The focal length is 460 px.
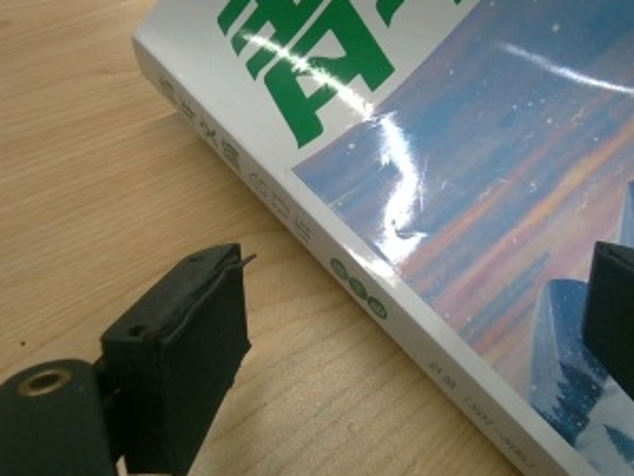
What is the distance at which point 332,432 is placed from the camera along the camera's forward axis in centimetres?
11.0

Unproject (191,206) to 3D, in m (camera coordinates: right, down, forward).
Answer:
(-0.039, -0.010, 0.148)

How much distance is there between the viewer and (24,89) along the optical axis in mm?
176

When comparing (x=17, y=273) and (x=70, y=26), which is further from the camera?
(x=70, y=26)

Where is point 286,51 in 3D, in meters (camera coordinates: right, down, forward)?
(-0.010, -0.061, 0.152)

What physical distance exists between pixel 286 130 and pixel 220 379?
90 millimetres

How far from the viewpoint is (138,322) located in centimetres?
6.3

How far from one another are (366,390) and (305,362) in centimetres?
1.7

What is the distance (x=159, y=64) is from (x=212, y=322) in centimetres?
10.3

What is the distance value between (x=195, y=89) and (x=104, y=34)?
8.7cm

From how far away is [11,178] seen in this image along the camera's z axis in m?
0.15

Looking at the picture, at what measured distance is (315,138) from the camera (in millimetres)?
145

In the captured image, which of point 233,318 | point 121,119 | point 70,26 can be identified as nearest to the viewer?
point 233,318

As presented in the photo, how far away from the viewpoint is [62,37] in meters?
0.20

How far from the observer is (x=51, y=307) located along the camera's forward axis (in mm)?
126

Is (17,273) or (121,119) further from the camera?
(121,119)

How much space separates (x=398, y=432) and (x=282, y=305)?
0.04m

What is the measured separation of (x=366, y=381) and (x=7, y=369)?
0.09 meters

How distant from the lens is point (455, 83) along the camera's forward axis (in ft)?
0.48

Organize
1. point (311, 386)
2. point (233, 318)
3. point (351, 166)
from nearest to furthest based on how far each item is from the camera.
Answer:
point (233, 318)
point (311, 386)
point (351, 166)

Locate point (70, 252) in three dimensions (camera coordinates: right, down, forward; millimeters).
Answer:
(-69, 4, 136)

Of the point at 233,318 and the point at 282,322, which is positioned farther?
the point at 282,322

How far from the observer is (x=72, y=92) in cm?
17.6
